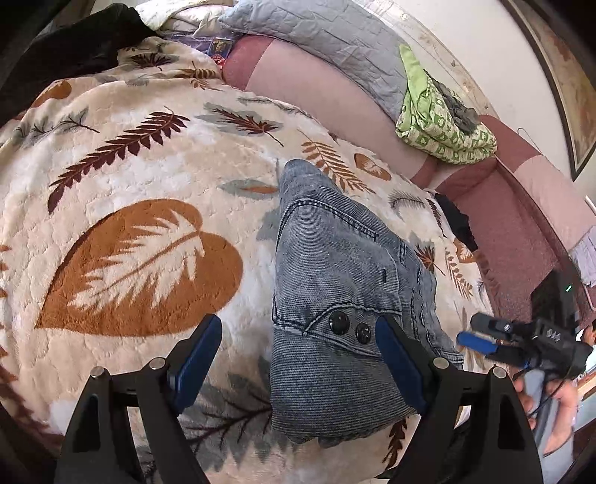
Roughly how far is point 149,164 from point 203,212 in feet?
0.277

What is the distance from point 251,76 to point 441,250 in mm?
639

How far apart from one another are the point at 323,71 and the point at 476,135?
553 millimetres

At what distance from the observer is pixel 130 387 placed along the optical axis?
5.5cm

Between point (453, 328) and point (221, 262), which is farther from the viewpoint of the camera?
point (453, 328)

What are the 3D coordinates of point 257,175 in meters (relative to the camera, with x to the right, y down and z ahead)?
(-0.046, -0.093, 0.251)

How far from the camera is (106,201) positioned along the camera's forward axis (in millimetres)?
132

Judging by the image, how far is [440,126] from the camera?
470 mm

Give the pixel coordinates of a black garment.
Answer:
[75, 40]

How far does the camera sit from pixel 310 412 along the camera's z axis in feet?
0.307

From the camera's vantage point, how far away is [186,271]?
144mm

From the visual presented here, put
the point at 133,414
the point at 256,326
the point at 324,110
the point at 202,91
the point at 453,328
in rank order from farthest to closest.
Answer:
the point at 324,110 > the point at 202,91 > the point at 453,328 > the point at 256,326 > the point at 133,414

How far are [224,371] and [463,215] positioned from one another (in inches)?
36.32

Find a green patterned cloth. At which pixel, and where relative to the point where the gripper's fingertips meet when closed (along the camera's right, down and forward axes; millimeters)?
(443, 123), offset (412, -410, 336)

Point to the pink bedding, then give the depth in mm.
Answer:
[317,89], 502 mm

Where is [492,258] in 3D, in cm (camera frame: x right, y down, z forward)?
(67.2, 0.8, 57.4)

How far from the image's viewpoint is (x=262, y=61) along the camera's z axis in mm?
436

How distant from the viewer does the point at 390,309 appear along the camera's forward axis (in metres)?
0.155

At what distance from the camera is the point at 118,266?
0.116m

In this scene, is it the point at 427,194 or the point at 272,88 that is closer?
the point at 272,88

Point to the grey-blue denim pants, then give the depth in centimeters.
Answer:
(335, 282), 14.0 centimeters

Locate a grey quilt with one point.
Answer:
[335, 33]
